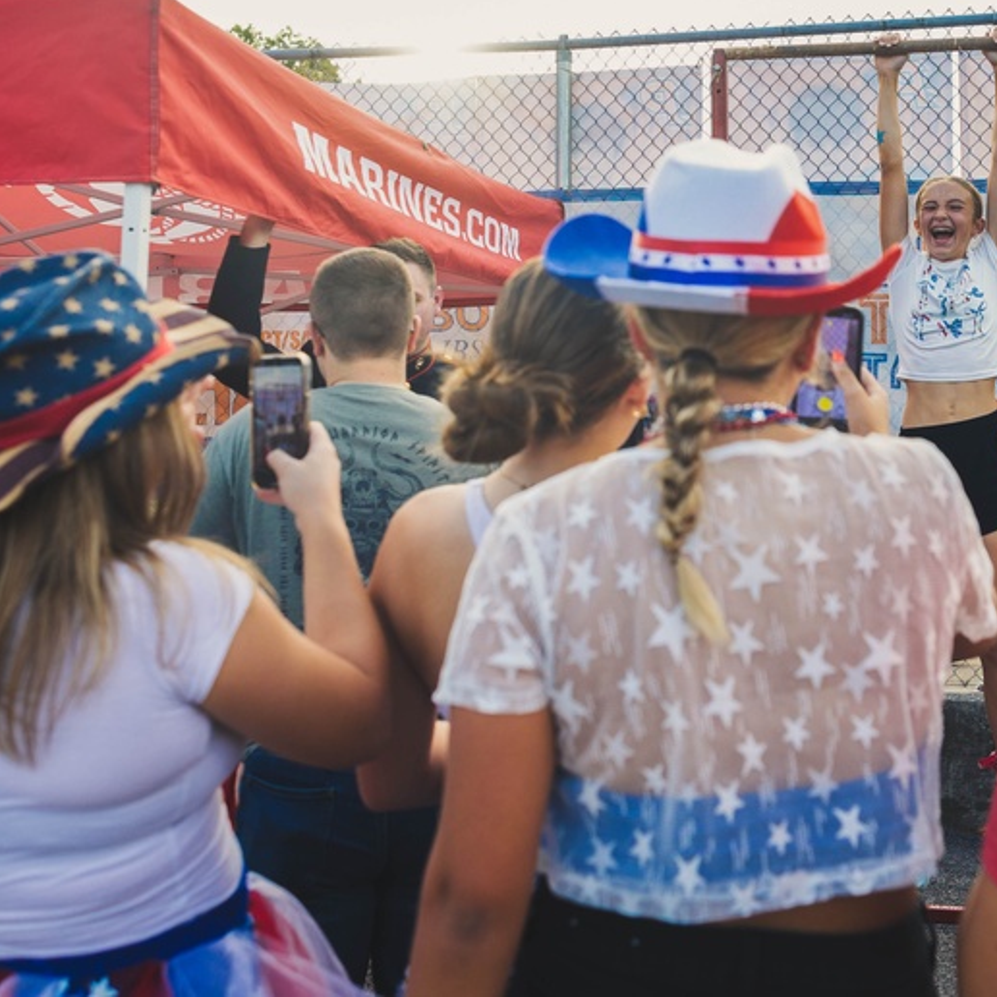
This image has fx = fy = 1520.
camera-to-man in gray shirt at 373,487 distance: 2.27 m
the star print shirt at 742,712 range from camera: 1.38 m
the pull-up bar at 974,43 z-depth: 3.66 m
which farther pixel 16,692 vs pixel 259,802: Pixel 259,802
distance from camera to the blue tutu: 1.53 m
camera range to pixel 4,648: 1.44 m
